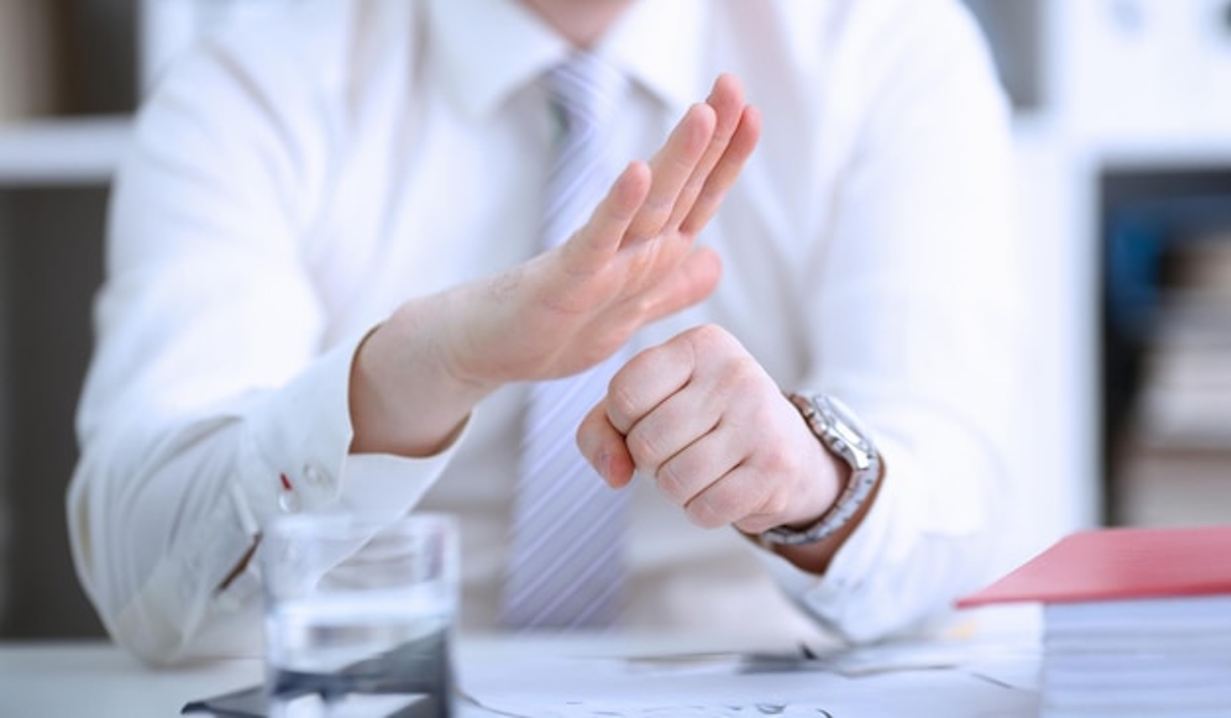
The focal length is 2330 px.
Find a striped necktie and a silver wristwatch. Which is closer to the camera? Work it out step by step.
Striped necktie: at (549, 455), depth ≈ 130.6 cm
Silver wristwatch: at (844, 447), depth ≈ 108.3 cm
Comparison: 108.3 < 130.6
Closer to the camera: silver wristwatch
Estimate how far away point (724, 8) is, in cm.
139.8
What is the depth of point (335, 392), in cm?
106.9
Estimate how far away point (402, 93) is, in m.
1.378
